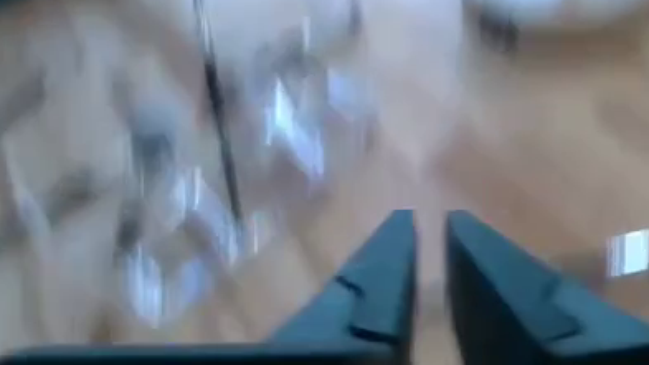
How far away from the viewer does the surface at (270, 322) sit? 0.285 m
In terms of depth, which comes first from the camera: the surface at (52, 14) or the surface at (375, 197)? the surface at (375, 197)
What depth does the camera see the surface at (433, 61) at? 0.348 m
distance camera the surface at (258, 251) 0.311 m
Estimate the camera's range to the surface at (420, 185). 0.301 m
